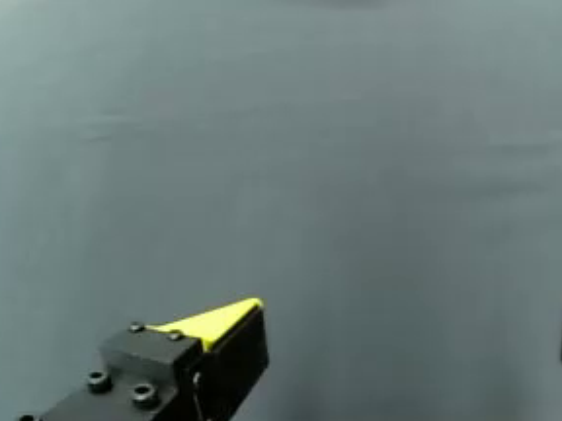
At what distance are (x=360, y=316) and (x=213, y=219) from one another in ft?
0.353

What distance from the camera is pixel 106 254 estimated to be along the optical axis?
266 mm

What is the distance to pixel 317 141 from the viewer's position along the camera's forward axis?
0.896ft

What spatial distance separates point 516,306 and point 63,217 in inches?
12.27

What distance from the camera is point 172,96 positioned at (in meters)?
0.318

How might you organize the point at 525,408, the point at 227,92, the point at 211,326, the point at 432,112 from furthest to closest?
the point at 227,92
the point at 432,112
the point at 525,408
the point at 211,326

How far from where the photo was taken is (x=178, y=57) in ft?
1.108

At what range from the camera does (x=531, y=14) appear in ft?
0.967

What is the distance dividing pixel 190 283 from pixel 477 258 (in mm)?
169

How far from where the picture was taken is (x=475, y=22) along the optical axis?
29.9cm

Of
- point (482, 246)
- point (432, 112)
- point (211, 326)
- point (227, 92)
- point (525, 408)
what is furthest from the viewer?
point (227, 92)

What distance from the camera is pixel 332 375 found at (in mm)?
208

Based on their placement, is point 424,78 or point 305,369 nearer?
point 305,369

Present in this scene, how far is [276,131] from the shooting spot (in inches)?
11.14

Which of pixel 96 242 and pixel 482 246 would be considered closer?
pixel 482 246

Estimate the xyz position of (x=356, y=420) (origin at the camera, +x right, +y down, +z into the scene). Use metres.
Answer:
(0.031, 0.110, 0.195)

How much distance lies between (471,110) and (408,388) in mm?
191

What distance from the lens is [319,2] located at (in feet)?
1.117

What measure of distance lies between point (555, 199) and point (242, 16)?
0.301 meters

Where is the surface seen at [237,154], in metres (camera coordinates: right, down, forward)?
(-0.030, -0.036, 0.280)

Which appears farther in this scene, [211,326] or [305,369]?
[305,369]

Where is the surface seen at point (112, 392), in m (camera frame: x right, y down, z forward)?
(-0.037, 0.037, 0.075)

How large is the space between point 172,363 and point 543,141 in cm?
26.8
